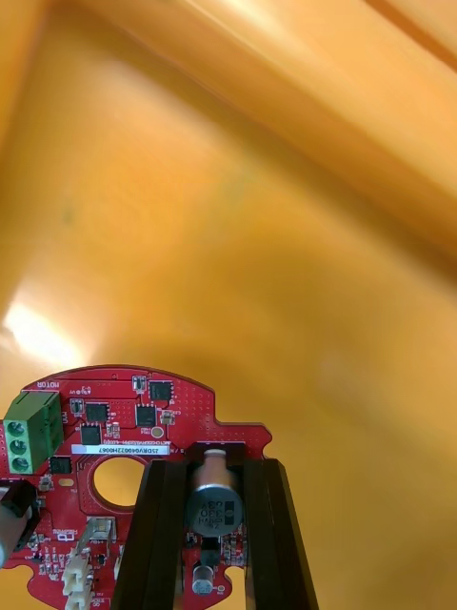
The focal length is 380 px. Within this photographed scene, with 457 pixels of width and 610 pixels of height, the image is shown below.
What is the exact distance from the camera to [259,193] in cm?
13.1

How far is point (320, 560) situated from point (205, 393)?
0.151 m

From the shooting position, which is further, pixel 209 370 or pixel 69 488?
pixel 209 370

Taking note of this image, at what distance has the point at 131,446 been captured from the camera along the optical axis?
0.114m

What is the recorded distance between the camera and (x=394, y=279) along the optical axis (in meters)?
0.138

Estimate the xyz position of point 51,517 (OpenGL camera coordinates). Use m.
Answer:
(-0.053, -0.070, -0.117)

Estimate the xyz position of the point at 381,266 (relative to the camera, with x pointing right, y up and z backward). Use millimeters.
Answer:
(59, 11, -137)

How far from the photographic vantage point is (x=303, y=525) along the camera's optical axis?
0.187 m

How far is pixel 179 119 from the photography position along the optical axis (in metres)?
0.125

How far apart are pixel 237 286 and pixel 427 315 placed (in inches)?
2.89

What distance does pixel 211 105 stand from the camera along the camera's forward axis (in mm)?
123

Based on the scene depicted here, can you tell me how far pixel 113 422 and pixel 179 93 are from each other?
10.7 cm

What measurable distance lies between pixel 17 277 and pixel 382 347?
14.9 cm

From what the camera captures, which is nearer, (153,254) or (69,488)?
(69,488)

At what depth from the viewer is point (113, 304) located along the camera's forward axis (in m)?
0.151

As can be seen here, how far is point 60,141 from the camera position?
13.1 centimetres

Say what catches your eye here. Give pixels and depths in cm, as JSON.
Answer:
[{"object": "board", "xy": [143, 419], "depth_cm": 11.2}]
